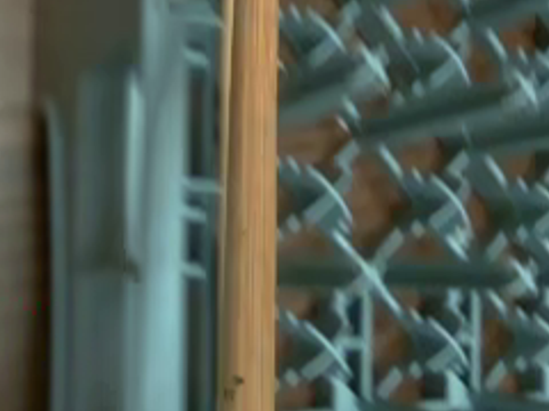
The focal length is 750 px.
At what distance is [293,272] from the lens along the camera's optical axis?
0.884ft

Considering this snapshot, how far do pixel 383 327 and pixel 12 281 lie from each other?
0.455ft

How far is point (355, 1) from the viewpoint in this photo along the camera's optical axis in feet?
0.961

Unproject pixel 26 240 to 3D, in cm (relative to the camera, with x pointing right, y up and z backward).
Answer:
(-8.0, -1.2, -23.7)

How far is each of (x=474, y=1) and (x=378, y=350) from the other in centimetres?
14.8

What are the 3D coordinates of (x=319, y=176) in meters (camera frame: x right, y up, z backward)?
(0.016, 0.010, -0.278)

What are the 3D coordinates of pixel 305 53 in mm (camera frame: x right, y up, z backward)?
(11, 56, -282)

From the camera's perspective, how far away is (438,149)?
31.0 centimetres

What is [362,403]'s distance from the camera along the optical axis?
0.280 metres

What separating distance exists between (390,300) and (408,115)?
7.3 centimetres

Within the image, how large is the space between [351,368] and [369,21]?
0.134m

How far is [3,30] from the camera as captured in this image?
239 mm

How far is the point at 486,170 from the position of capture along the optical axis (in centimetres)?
31.3

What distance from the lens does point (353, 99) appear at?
290 mm

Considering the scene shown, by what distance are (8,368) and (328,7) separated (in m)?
0.175

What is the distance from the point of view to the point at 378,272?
28.9cm

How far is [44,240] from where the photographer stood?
239mm
